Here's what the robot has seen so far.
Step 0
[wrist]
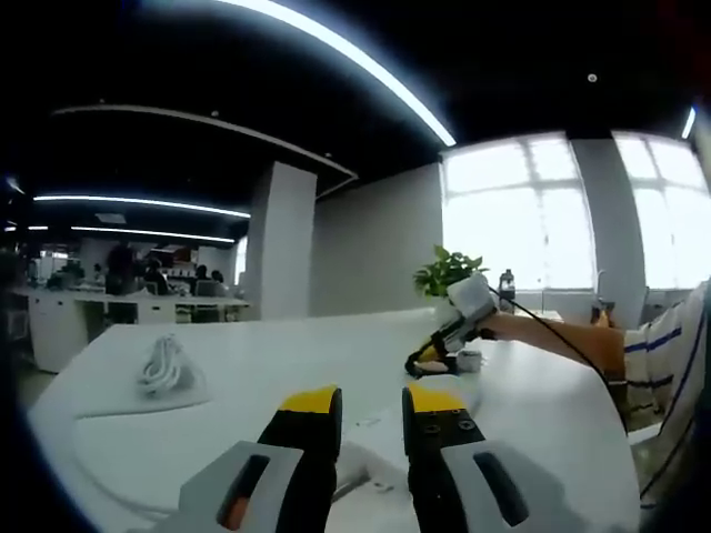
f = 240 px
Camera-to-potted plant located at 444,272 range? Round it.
I'd say 1.0m.
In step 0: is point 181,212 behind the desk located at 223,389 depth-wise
Yes.
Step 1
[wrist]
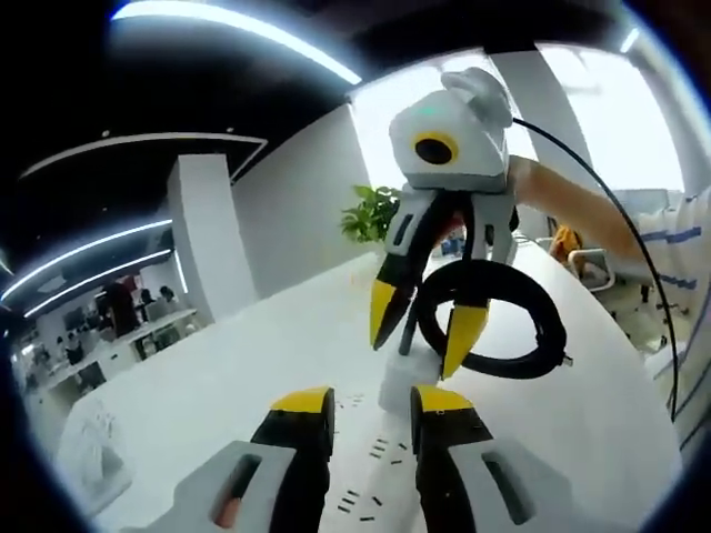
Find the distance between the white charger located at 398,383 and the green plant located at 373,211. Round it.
It comes to 0.8m.
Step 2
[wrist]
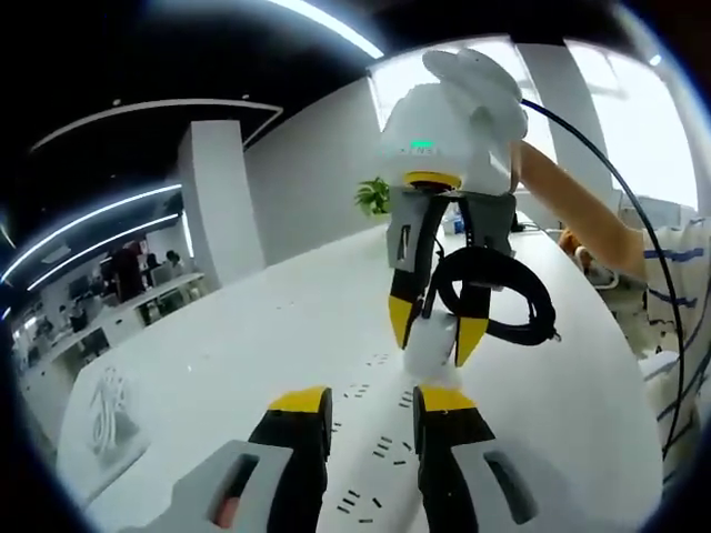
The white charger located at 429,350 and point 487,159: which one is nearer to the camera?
That's point 487,159.
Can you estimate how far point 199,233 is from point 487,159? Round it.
2.9m or so.
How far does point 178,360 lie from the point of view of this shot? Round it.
I'd say 0.3m.
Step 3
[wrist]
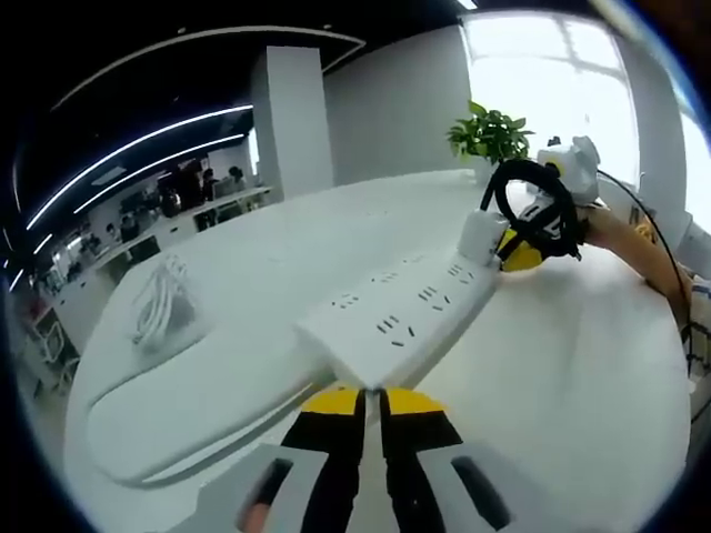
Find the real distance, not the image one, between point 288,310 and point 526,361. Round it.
Roughly 0.2m in a straight line.
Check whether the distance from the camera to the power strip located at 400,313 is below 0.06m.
No.
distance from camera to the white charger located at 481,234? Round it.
Close to 0.2m.
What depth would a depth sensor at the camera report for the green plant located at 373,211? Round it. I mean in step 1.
Close to 0.9m.
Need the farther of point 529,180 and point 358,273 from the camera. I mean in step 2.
Point 358,273, by depth.
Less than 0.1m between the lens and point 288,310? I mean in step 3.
No.
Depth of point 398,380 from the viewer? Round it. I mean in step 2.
Estimated at 0.2m.
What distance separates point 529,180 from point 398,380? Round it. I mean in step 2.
They're about 0.2m apart.
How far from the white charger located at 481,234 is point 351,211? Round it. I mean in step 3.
0.4m or so.
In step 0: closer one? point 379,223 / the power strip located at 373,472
The power strip located at 373,472 sits closer.
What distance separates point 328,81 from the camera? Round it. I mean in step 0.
About 1.6m from the camera.
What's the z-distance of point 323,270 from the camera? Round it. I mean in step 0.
3.9m or so.
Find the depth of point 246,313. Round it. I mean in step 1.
The camera is 0.9m from point 246,313.
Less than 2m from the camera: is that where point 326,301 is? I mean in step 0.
No.
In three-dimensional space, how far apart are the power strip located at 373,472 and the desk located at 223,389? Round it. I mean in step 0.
They're about 0.3m apart.
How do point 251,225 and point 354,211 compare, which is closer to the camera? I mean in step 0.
Closer: point 251,225
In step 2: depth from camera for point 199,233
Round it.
Its depth is about 2.1m.
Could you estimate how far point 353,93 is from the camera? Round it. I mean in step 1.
It's 2.1m away.
